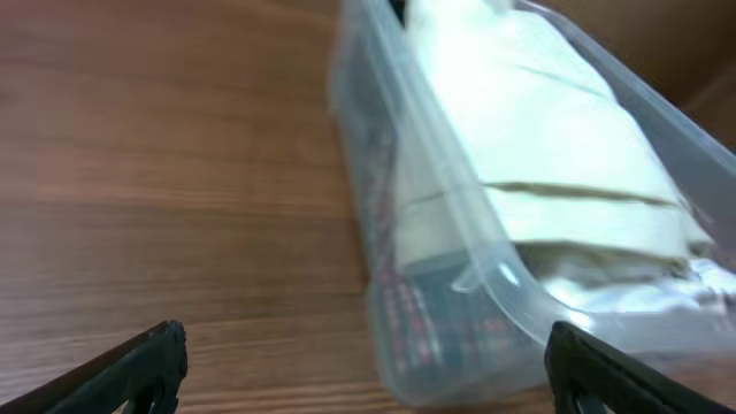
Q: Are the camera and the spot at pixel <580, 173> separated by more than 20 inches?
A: no
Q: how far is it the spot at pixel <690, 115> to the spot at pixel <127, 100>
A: Just about 42.6 inches.
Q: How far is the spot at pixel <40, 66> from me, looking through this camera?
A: It's roughly 11.5 inches from the lens.
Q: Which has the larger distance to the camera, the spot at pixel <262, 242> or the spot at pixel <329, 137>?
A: the spot at pixel <329, 137>
